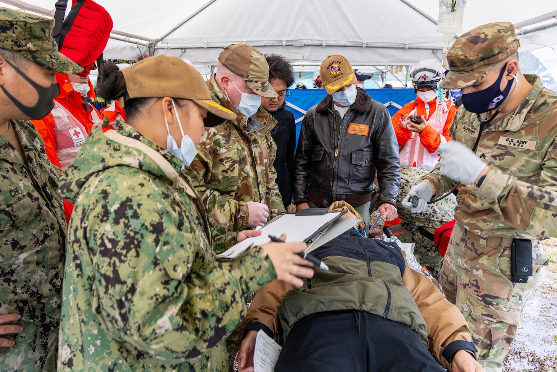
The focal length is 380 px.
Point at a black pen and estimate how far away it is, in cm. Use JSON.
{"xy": [304, 255], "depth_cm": 70.8}
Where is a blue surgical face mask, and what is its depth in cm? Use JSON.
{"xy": [184, 145], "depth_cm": 75.1}
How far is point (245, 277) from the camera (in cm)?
65.0
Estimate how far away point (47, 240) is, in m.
0.87
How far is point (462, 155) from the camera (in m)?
1.03
